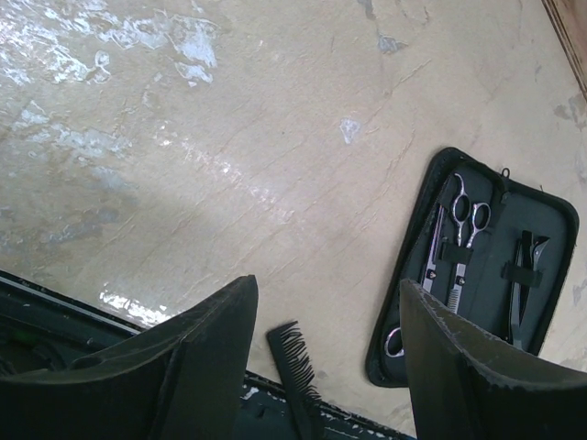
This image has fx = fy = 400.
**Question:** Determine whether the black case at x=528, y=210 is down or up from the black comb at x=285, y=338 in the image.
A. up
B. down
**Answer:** A

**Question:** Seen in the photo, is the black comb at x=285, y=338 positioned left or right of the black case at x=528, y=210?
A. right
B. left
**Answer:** B

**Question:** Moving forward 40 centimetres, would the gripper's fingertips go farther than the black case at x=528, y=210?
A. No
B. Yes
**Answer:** B

